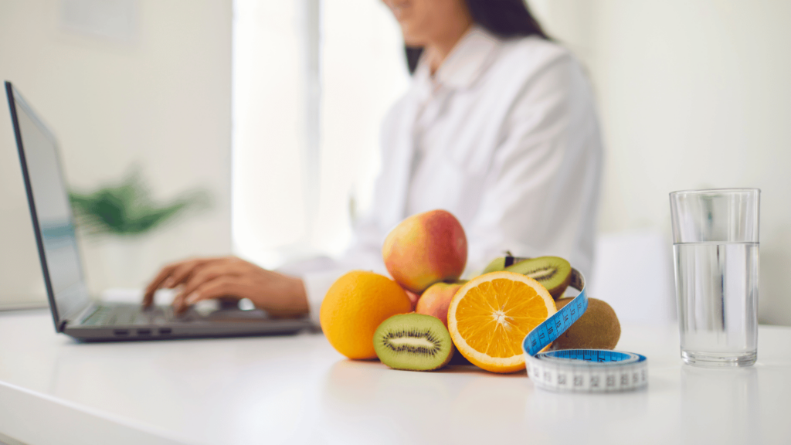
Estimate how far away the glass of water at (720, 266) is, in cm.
42.8
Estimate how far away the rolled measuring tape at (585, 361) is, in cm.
38.1
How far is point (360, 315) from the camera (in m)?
0.495
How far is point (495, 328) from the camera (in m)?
0.440
